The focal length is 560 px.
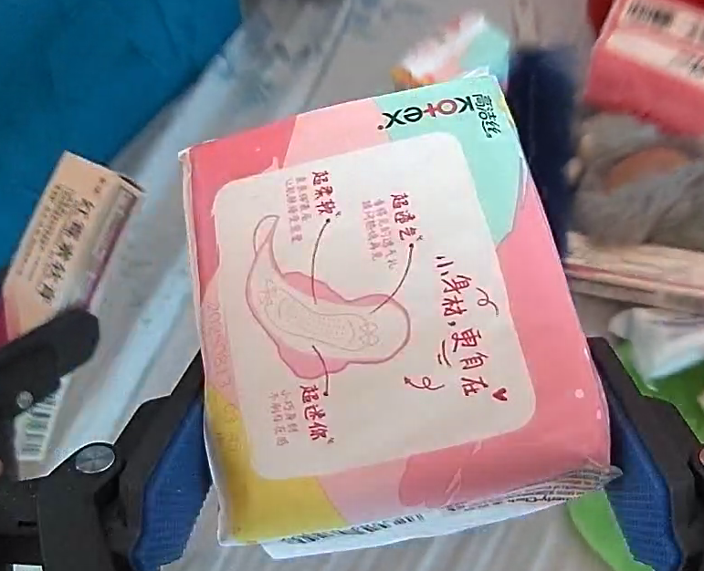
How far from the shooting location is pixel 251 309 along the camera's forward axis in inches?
3.56

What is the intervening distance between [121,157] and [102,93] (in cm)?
8.4

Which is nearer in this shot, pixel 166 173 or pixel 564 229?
pixel 564 229

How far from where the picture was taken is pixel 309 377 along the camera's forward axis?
0.285ft

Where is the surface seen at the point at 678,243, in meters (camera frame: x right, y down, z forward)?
(0.175, -0.017, 0.267)

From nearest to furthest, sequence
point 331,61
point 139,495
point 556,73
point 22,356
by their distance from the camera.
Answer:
point 139,495 < point 22,356 < point 556,73 < point 331,61

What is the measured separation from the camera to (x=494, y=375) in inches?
3.27

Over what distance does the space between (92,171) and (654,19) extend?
303mm

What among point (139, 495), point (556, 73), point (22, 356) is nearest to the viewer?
point (139, 495)

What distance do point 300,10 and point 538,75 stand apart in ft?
0.763

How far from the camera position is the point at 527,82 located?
13.73 inches

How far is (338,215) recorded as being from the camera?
0.090m

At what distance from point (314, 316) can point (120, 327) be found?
0.906 feet

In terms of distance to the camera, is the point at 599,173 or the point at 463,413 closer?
the point at 463,413

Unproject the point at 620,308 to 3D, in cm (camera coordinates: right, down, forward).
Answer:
(14.8, 1.7, 29.0)

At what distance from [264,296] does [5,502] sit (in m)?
0.058

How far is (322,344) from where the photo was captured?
87 millimetres

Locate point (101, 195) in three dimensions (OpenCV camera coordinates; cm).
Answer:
(-7.3, -2.4, 15.1)

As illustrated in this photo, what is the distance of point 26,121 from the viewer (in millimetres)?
265

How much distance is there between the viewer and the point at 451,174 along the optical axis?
88mm

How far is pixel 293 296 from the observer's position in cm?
8.9

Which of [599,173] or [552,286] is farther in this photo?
[599,173]

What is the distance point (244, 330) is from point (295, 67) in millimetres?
378
